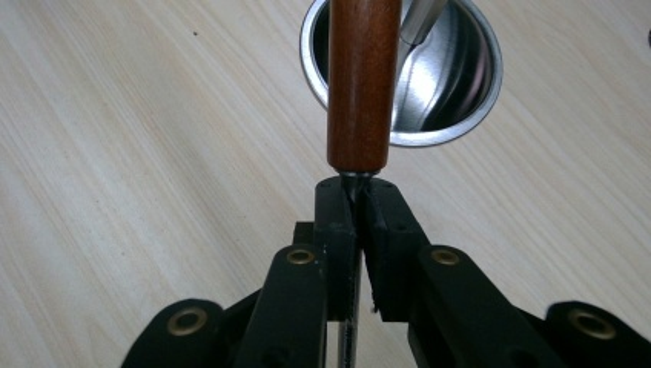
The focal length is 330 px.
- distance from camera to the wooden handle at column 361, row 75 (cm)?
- 8.3 cm
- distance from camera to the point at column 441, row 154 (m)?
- 0.225 m
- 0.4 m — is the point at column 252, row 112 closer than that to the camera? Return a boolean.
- True
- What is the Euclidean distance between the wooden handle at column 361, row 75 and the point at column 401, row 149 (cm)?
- 14.7 cm
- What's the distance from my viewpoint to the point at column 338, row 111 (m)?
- 0.087 m
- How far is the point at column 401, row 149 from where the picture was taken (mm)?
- 223 mm
